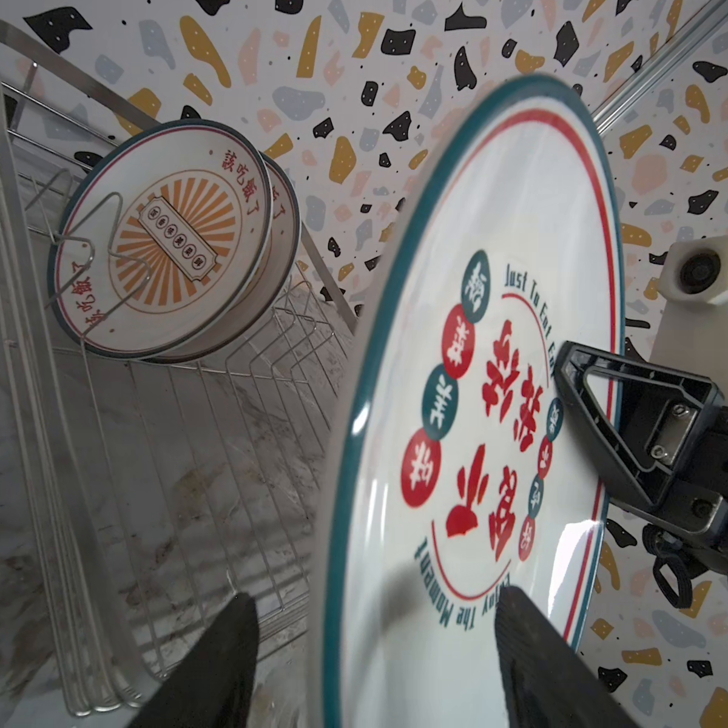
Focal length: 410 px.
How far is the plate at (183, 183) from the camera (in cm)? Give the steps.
True span ~ 17.1 cm
Opposite edges: (72, 338), (247, 142)
Apparent span = sqrt((247 - 72)**2 + (338 - 142)**2) = 263 px
Depth = focal length * true span / apparent span = 410 * 17.1 / 263 = 26.7 cm
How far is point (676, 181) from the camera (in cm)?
65.6
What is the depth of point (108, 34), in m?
0.366
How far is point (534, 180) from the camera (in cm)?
12.6
